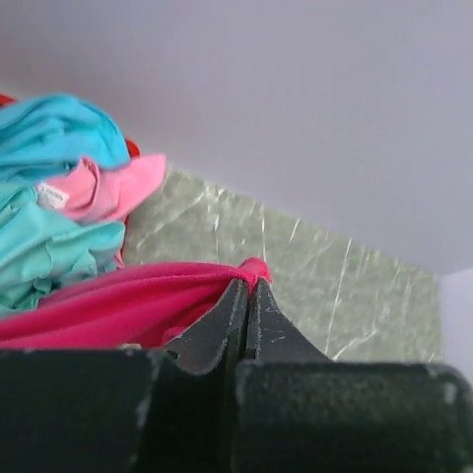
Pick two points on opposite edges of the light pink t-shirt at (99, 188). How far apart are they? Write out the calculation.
Actual span ≈ 11.7 cm
Opposite edges: (58, 191), (158, 186)
Apparent span = √((158 − 58)² + (191 − 186)²) = 100 px
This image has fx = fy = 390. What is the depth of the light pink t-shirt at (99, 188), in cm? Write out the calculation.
Distance = focal length × actual span / apparent span = 390 × 11.7 / 100 = 45.6 cm
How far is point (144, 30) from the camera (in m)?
0.433
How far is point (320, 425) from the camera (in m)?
0.030
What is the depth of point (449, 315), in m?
1.005
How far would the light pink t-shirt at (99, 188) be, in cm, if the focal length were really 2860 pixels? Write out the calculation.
Distance = focal length × actual span / apparent span = 2860 × 11.7 / 100 = 334.6 cm
